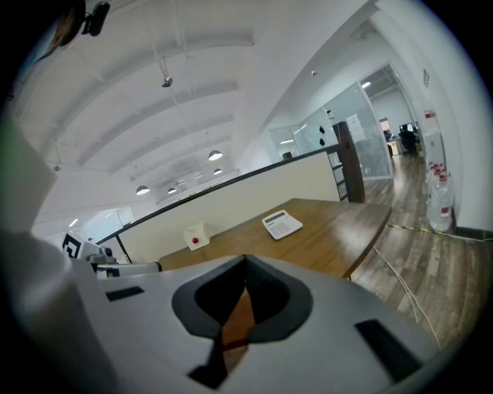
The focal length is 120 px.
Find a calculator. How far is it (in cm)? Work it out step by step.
Pixel: (282, 223)
Edge pixels: (267, 230), (294, 217)
Size in pixels = sqrt((294 - 267)^2 + (230 - 217)^2) = 30 px
Real size: about 12.3 cm
Depth = focal length * real size / size in pixels = 120 * 12.3 / 30 = 49.2 cm
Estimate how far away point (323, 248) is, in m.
0.259
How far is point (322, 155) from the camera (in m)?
0.873
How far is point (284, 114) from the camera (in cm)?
304.4
